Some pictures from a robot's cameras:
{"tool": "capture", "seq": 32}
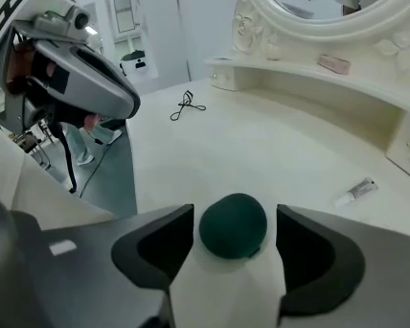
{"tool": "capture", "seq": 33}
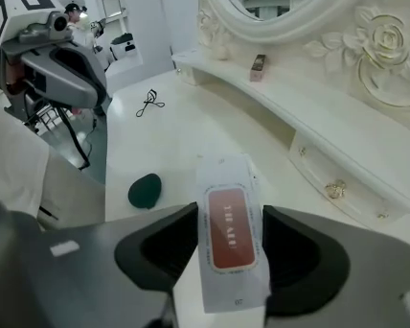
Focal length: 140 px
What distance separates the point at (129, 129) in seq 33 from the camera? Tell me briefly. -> The depth is 13.9 inches.
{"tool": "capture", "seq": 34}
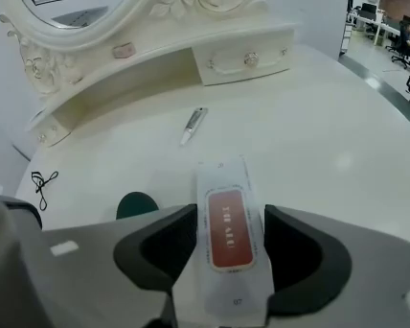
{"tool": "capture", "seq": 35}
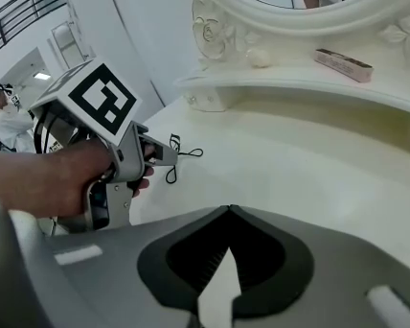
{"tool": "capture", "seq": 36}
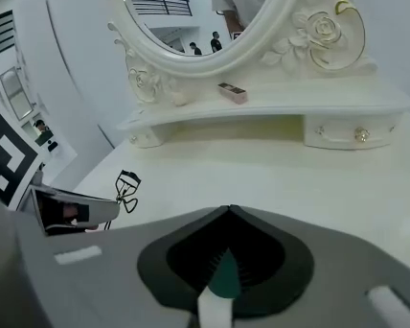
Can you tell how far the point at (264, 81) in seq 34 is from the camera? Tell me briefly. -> Roughly 7.9 inches.
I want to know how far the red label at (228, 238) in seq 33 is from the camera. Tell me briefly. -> Somewhere near 3.9 inches.
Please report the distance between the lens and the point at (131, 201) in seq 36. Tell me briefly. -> Close to 12.0 inches.
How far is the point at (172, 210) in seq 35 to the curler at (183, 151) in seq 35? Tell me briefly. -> approx 4.9 inches
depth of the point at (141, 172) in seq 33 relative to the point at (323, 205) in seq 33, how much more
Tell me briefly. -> 4.1 inches behind.
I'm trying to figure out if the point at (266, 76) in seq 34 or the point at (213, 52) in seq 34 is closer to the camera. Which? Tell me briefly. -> Closer: the point at (213, 52) in seq 34
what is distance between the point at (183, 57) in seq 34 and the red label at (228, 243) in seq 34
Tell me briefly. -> Best guess: 13.7 inches.
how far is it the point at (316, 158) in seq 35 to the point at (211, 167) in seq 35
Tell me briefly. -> Somewhere around 6.4 inches.
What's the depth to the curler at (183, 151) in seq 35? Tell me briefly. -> 11.8 inches or so.
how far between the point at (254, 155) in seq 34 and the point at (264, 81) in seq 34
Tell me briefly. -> Just about 5.9 inches.
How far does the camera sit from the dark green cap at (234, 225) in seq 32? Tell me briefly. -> About 4.4 inches.
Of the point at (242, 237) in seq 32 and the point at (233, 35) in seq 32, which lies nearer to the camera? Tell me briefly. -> That's the point at (242, 237) in seq 32.
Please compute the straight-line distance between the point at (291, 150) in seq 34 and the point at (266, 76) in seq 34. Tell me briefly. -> Approximately 6.4 inches.
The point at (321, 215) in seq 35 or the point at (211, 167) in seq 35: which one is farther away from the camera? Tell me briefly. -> The farther one is the point at (211, 167) in seq 35.
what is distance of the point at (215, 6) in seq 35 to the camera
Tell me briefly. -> Maybe 8.5 inches.
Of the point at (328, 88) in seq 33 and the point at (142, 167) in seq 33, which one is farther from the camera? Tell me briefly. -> The point at (142, 167) in seq 33 is the farther one.
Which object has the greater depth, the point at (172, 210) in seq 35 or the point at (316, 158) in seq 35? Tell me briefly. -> The point at (172, 210) in seq 35, by depth.
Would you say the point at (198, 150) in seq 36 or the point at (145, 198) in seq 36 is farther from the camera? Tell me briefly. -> It would be the point at (198, 150) in seq 36.
